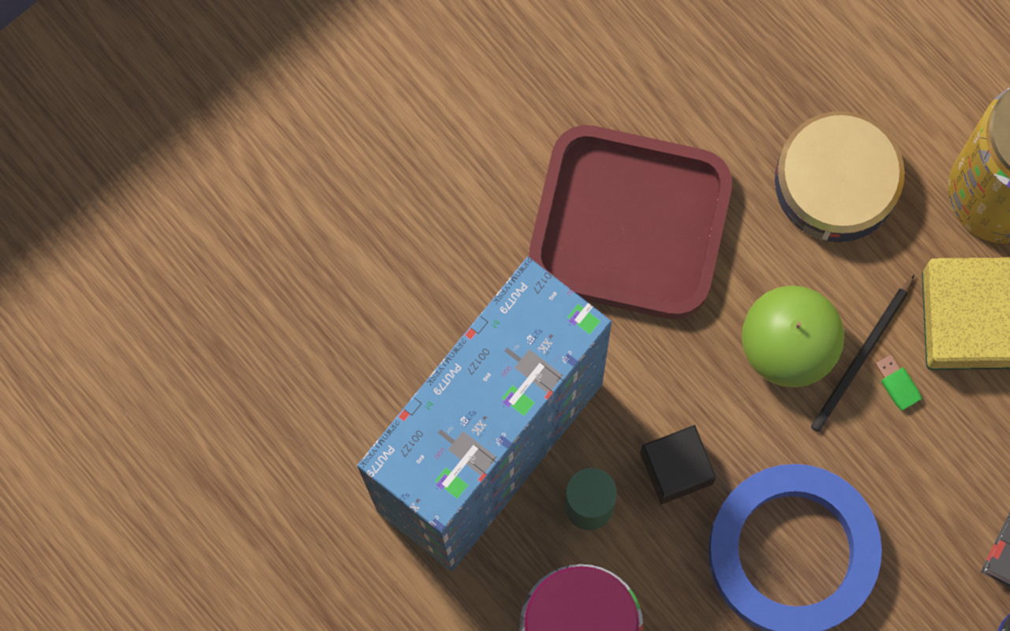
Estimate the true distance between the tray at (632,220) and the pencil at (861,356). (Unit: metres) 0.18
Estimate the true distance between the box at (488,414) and the cylinder at (590,498). (Unit: metres) 0.16
Estimate the true distance between the spot at pixel (929,296) and the spot at pixel (1000,383). (Unit: metres) 0.08
Estimate the true distance between the spot at pixel (433,527) and the spot at pixel (949,203). (Unit: metres) 0.47
Estimate the true distance between the spot at pixel (655,160) and the spot at pixel (188,600). (Unit: metres) 0.43
Given the box at (488,414) and the tray at (632,220), return the one closer to the camera. box
At what distance from the camera does the pencil at (861,356) appear? (Unit: metres) 1.74
closer to camera: the spot at pixel (655,160) or the spot at pixel (433,527)? spot at pixel (433,527)
